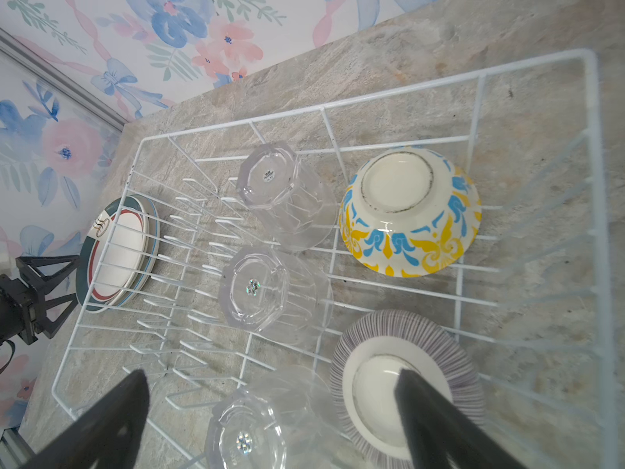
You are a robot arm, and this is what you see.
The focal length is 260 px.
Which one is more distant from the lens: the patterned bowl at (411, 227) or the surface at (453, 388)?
the patterned bowl at (411, 227)
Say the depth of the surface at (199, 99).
roughly 53.4cm
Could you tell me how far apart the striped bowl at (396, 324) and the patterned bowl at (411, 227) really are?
roughly 7.1cm
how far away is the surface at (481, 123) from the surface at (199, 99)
roughly 50.4cm
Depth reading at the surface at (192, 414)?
roughly 31.9cm
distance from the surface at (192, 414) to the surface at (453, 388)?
roughly 30.5cm
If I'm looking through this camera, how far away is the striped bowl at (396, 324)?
roughly 21.1cm
